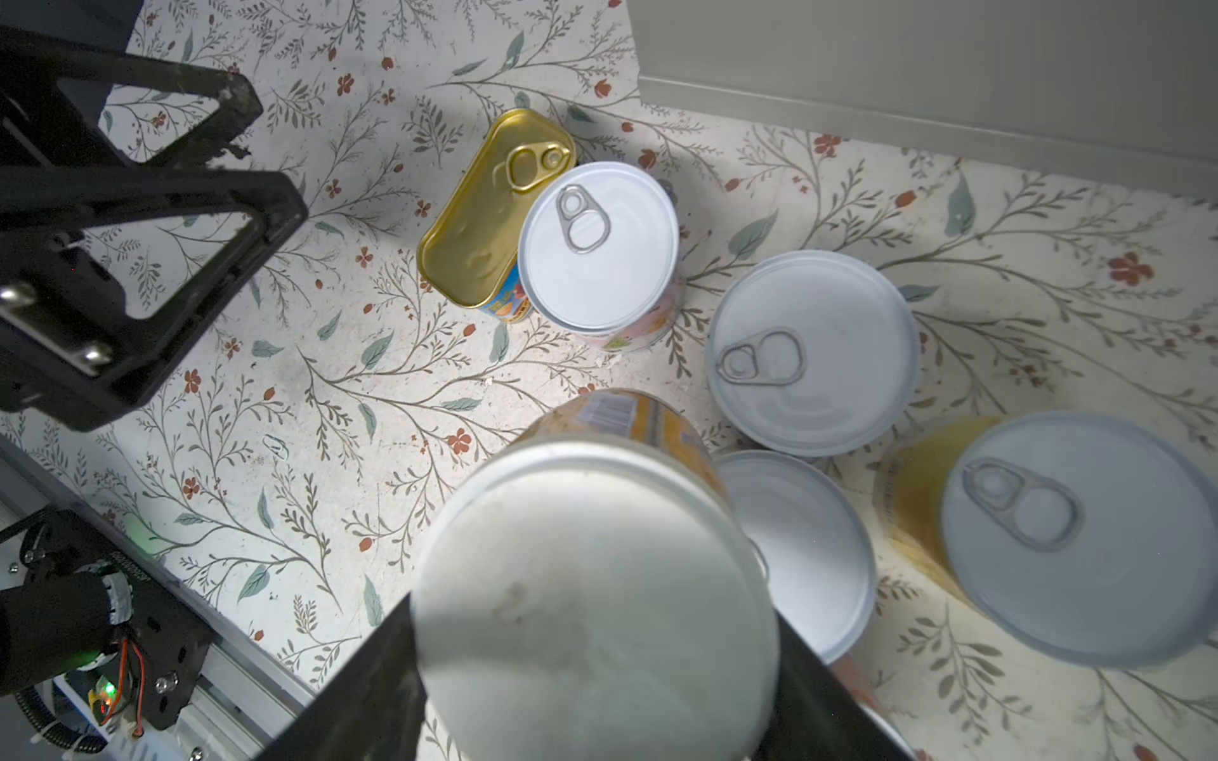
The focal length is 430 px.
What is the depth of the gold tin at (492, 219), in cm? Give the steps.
Real size ≈ 10.3 cm
Edges: (465, 307), (527, 109)
Size in pixels = √((527 - 465)² + (307 - 109)²) = 207 px
Depth = focal length · real size / size in pixels = 430 · 10.3 / 207 = 21.4 cm
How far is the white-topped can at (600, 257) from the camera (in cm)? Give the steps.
Real size ≈ 7.4 cm
Edges: (519, 265), (678, 250)
Size in pixels = √((678 - 519)² + (265 - 250)²) = 160 px
Depth = focal length · real size / size in pixels = 430 · 7.4 / 160 = 19.9 cm
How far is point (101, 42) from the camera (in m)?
0.429
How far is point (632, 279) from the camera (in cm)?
18.8
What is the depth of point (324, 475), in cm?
29.4
